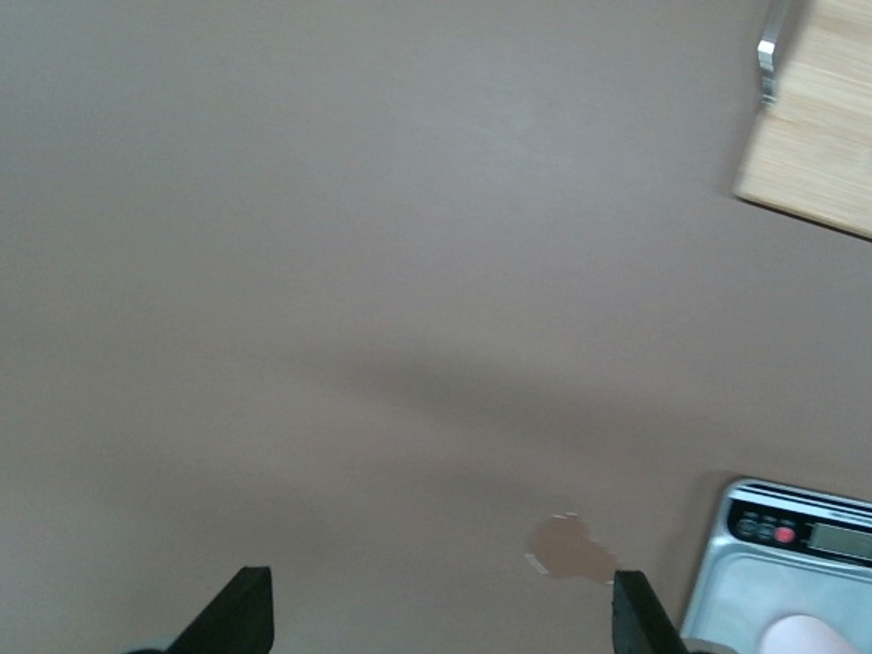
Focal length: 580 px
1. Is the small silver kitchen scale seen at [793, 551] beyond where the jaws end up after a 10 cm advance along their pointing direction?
Yes.
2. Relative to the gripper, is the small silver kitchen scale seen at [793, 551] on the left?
No.
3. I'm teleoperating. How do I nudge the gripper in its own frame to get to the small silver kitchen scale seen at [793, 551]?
25.2 cm to the right / 10.8 cm down / 27.2 cm forward.
